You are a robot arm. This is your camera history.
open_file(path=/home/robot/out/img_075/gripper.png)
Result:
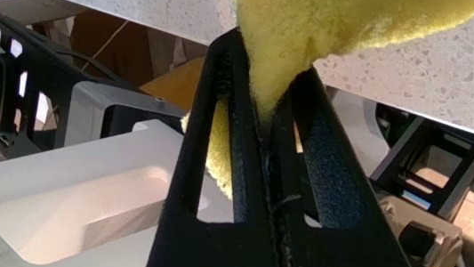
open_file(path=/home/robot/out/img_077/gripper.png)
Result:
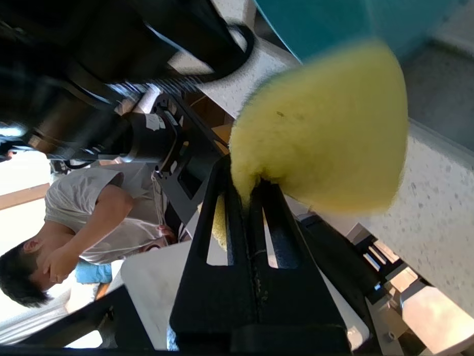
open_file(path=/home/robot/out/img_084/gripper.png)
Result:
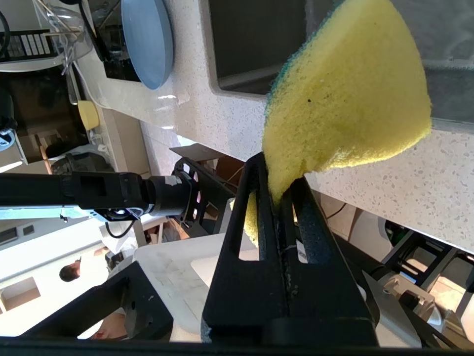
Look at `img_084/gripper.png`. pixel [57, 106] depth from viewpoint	1300 mm
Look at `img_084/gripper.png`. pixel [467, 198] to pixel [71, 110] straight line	1423 mm
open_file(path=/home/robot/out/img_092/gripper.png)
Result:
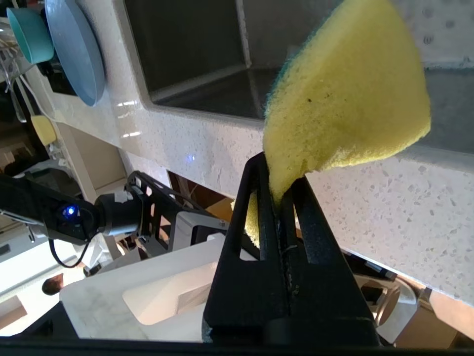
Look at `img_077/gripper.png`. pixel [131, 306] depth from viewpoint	255 mm
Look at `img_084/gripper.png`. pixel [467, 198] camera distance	246 mm
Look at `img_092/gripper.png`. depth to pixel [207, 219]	563 mm
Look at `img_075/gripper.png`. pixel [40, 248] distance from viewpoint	378 mm
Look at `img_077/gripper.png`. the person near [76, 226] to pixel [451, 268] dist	1163 mm
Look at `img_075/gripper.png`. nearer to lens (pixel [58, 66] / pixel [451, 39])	pixel [451, 39]
